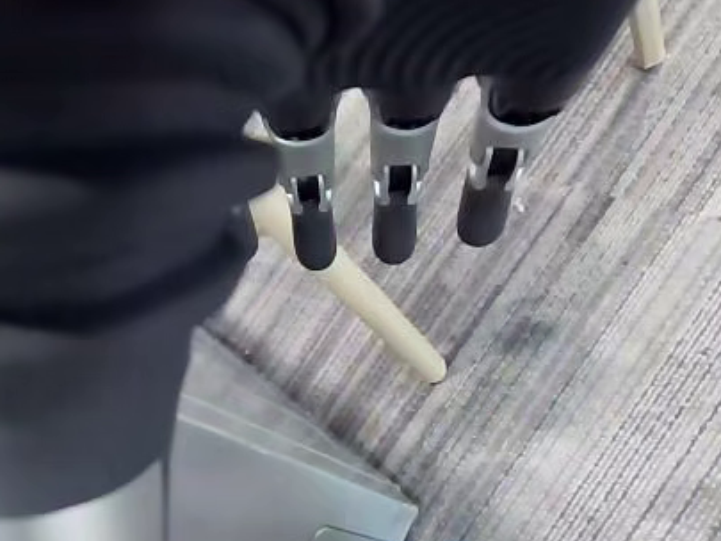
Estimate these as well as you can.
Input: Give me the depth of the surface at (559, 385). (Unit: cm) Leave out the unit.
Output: 44.6
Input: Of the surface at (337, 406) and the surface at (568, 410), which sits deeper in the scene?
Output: surface at (337, 406)
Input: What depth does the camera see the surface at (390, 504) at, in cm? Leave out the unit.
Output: 38.1
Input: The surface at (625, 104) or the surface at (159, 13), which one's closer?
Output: surface at (159, 13)
